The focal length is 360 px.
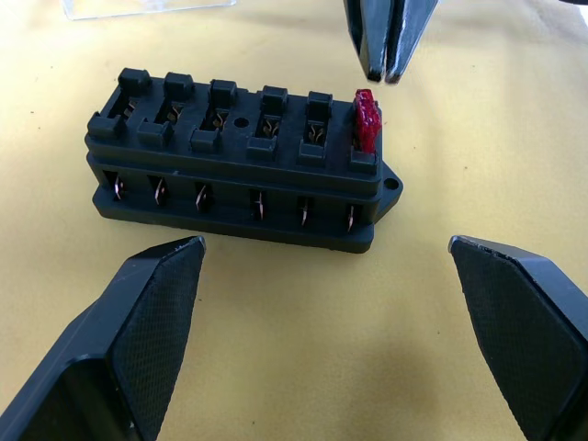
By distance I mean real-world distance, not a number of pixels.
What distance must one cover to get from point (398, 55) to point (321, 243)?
0.204 ft

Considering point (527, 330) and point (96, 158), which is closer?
point (527, 330)

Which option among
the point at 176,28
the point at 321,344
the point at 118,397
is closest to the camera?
the point at 118,397

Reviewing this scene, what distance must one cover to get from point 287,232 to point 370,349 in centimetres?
4.5

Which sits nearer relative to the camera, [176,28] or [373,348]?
[373,348]

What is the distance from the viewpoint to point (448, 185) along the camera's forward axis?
0.145 metres

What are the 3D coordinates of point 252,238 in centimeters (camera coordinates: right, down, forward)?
(-1.5, 0.7, 12.7)

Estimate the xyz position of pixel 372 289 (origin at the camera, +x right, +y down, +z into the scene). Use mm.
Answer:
(26, 23, 118)

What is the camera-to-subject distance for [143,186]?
0.122 meters

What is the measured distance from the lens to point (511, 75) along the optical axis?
190 mm

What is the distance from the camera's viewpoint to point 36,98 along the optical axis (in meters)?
0.157

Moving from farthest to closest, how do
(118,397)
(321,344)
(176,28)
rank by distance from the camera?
1. (176,28)
2. (321,344)
3. (118,397)

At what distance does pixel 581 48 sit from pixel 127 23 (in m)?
0.257

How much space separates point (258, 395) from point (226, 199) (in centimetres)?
6.1

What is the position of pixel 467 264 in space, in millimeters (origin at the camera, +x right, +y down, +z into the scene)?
(44, 12, 92)

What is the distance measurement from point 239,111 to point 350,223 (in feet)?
0.177

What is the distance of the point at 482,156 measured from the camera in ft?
0.509

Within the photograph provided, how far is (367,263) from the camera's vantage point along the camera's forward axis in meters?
0.124

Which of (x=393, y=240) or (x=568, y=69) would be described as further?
(x=568, y=69)

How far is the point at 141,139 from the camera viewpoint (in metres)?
0.112

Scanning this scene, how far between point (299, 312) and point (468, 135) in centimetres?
11.3

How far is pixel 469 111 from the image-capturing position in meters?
0.171

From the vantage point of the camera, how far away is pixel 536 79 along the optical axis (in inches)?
7.46
